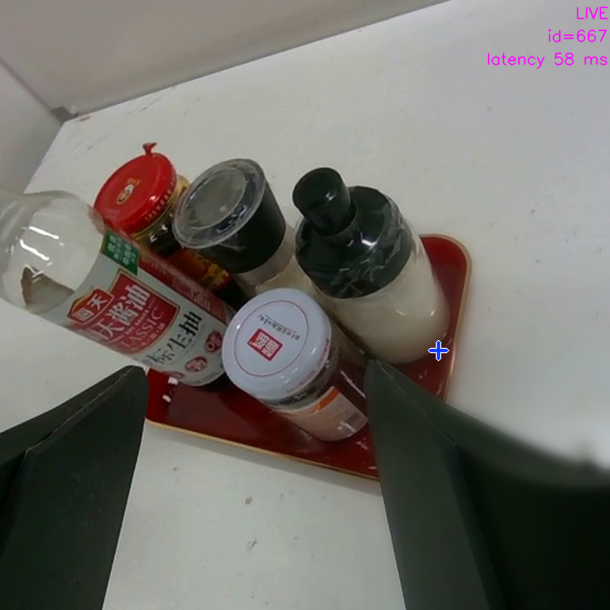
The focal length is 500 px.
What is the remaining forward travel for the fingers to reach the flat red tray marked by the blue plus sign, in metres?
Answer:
0.101 metres.
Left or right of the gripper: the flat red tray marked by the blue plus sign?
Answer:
Right.
